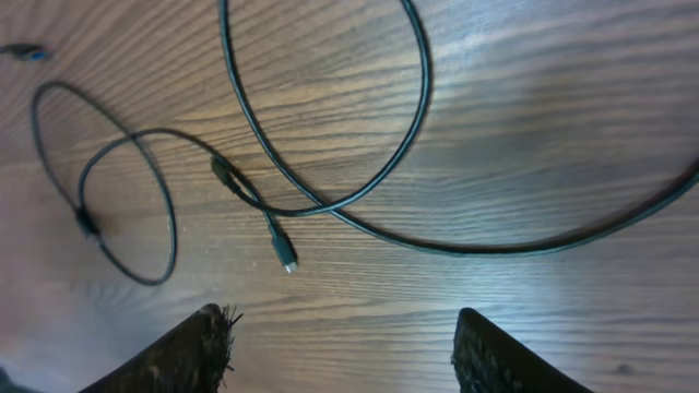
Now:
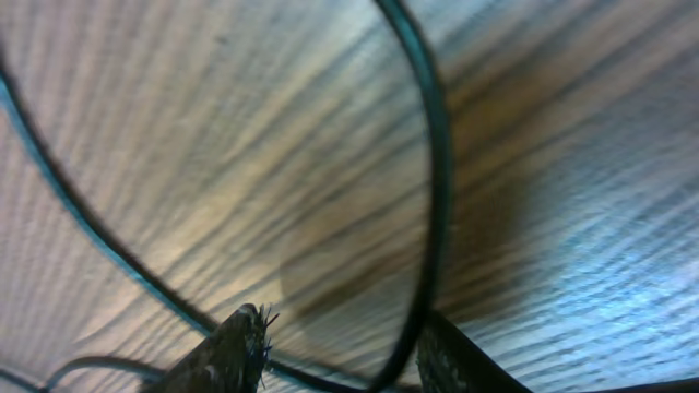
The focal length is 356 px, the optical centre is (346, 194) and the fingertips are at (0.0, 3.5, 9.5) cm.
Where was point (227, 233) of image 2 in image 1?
[305, 108]
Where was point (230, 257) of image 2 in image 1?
[300, 119]
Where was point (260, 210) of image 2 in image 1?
[328, 106]
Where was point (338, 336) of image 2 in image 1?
[329, 177]
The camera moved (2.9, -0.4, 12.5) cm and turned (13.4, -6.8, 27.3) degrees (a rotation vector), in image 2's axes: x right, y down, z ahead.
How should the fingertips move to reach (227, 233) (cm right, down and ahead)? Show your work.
In image 1: (305, 108)
Lens distortion: small
With the camera's turn undone = (305, 108) rotated by (-13.4, 6.8, -27.3) degrees = (332, 208)
Parallax in x = 332 - 227 = 105 px
Pixels from centre = 332 - 346 = -14 px
Depth = (focal length * move right - pixels from centre * move ahead) / parallax = (356 * 2.9 - (-14) * 12.5) / 105 = (1032.4 - (-175)) / 105 = 1207.4 / 105 = 11.5 cm
Right of the camera = (x - centre x) * depth / focal length = (227 - 346) * 11.5 / 356 = -3.8 cm
Down from the camera = (y - centre y) * depth / focal length = (233 - 194) * 11.5 / 356 = 1.3 cm
From the fingertips = (right, down, depth) - fingertips = (-3.8, 1.3, 11.5) - (0.0, 3.5, 9.5) = (-3.8, -2.2, 2.0) cm
Is that point where the fingertips would close? no
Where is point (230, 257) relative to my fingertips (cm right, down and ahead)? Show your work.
In image 1: (300, 119)
Lens distortion: small
With the camera's turn undone = (300, 119) rotated by (-13.4, 6.8, -27.3) degrees = (332, 219)
Parallax in x = 332 - 230 = 102 px
Pixels from centre = 332 - 346 = -14 px
Depth = (focal length * move right - pixels from centre * move ahead) / parallax = (356 * 2.9 - (-14) * 12.5) / 102 = (1032.4 - (-175)) / 102 = 1207.4 / 102 = 11.8 cm
Right of the camera = (x - centre x) * depth / focal length = (230 - 346) * 11.8 / 356 = -3.8 cm
Down from the camera = (y - centre y) * depth / focal length = (257 - 194) * 11.8 / 356 = 2.1 cm
From the fingertips = (right, down, depth) - fingertips = (-3.8, 2.1, 11.8) - (0.0, 3.5, 9.5) = (-3.8, -1.4, 2.3) cm
Is that point where the fingertips would close? no
